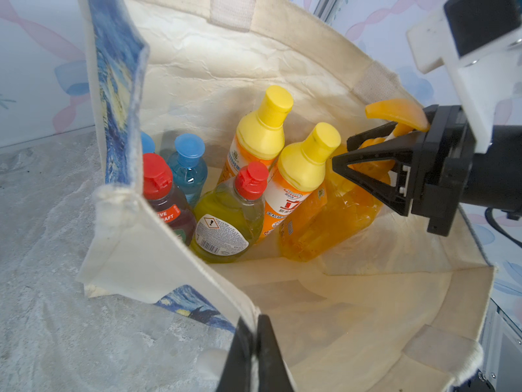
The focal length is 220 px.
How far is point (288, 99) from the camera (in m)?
0.203
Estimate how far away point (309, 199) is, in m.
0.274
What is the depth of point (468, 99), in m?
0.137
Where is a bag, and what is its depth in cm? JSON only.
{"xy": [195, 70], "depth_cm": 20.7}
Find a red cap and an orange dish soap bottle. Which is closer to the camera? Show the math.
Red cap: at (251, 177), depth ≈ 19.6 cm
Orange dish soap bottle: at (258, 143), depth ≈ 22.2 cm
Compare the depths: 19.6 < 22.2
Closer to the camera: red cap
